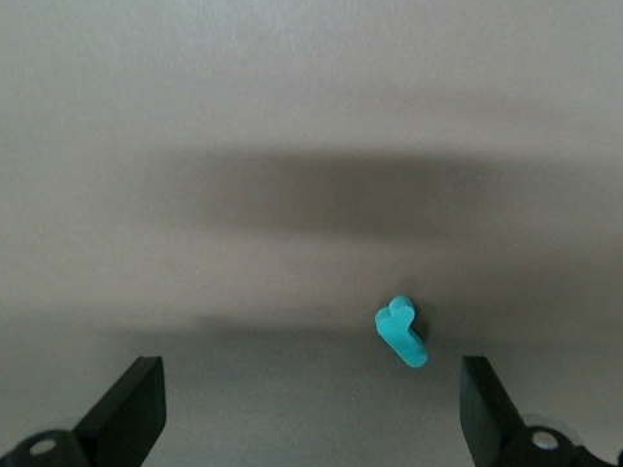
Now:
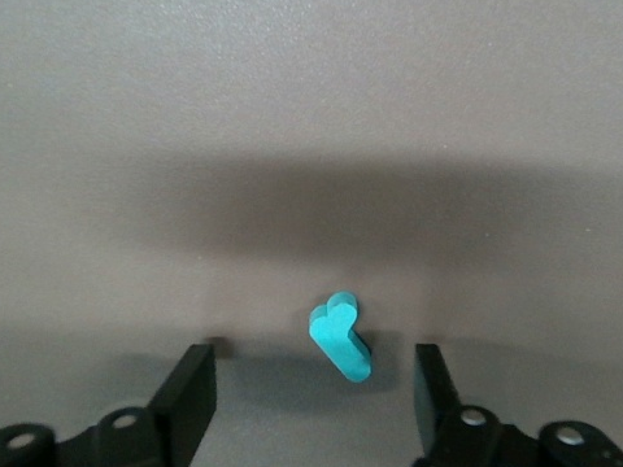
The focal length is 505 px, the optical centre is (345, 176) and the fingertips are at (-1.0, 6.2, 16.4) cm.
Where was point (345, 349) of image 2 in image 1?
[406, 343]
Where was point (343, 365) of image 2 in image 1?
[404, 354]
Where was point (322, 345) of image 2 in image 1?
[386, 338]
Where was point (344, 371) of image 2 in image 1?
[405, 359]
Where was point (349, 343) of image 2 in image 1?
[409, 337]
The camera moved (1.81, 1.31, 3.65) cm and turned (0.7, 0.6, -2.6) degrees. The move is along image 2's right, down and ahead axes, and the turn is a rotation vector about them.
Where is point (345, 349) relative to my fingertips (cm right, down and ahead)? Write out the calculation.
Match in image 1: (406, 343)
Lens distortion: small
Corrected for the turn = (406, 343) rotated by (-0.7, -0.6, 2.6) degrees = (393, 352)
Parallax in x = 393 - 345 = 48 px
Pixels from centre = 393 - 345 = 48 px
Depth = (focal length * move right - pixels from centre * move ahead) / parallax = (505 * 1.81 - 48 * 3.65) / 48 = (914.05 - 175.2) / 48 = 738.85 / 48 = 15.4 cm
Right of the camera = (x - centre x) * depth / focal length = (345 - 345) * 15.4 / 505 = 0.0 cm
Down from the camera = (y - centre y) * depth / focal length = (349 - 176) * 15.4 / 505 = 5.3 cm
From the fingertips = (right, down, depth) - fingertips = (0.0, 5.3, 15.4) - (-1.0, 6.2, 16.4) = (1.0, -0.9, -1.0) cm
Is that point where the fingertips would close? yes
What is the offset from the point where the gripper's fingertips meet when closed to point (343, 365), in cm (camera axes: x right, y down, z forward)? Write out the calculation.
Match in image 1: (404, 354)
Lens distortion: small
Corrected for the turn = (404, 354) rotated by (-0.7, -0.6, 2.6) degrees = (391, 363)
Parallax in x = 391 - 343 = 48 px
Pixels from centre = 391 - 345 = 46 px
Depth = (focal length * move right - pixels from centre * move ahead) / parallax = (505 * 1.81 - 46 * 3.65) / 48 = (914.05 - 167.9) / 48 = 746.15 / 48 = 15.5 cm
Right of the camera = (x - centre x) * depth / focal length = (343 - 345) * 15.5 / 505 = -0.1 cm
Down from the camera = (y - centre y) * depth / focal length = (365 - 176) * 15.5 / 505 = 5.8 cm
From the fingertips = (right, down, depth) - fingertips = (-0.1, 5.8, 15.5) - (-1.0, 6.2, 16.4) = (0.9, -0.4, -0.9) cm
Is that point where the fingertips would close? yes
